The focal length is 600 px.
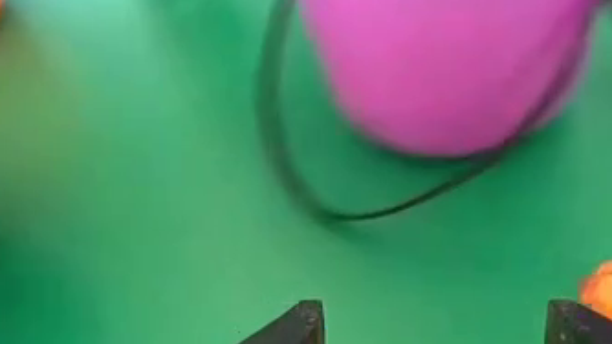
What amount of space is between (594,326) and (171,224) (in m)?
0.31

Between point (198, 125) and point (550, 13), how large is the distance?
10.04 inches

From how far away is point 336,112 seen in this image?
16.01 inches

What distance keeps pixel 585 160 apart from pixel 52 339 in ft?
1.04

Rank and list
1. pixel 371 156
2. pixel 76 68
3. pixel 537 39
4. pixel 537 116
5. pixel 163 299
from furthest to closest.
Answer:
pixel 76 68 > pixel 371 156 > pixel 163 299 > pixel 537 116 > pixel 537 39

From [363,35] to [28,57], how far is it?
381mm

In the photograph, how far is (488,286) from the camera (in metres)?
0.29

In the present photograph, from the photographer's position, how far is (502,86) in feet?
0.92

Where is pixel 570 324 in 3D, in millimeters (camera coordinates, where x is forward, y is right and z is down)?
(86, 41, 23)

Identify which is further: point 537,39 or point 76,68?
point 76,68

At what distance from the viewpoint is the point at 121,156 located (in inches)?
16.79

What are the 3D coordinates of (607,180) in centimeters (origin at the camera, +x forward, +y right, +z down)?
(31.7, 16.8, 0.4)

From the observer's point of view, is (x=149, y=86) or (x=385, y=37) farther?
(x=149, y=86)

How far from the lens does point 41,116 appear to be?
0.48 meters

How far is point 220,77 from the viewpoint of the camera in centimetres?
46.4

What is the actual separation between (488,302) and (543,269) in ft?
0.11

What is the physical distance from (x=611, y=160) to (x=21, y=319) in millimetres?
350

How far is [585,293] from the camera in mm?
275

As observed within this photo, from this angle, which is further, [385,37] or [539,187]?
[539,187]

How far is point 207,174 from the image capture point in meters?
0.39

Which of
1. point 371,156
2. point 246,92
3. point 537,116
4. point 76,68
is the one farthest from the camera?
point 76,68

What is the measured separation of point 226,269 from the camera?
1.106 ft

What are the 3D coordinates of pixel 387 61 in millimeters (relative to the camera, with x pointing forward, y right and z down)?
(280, 39, -51)
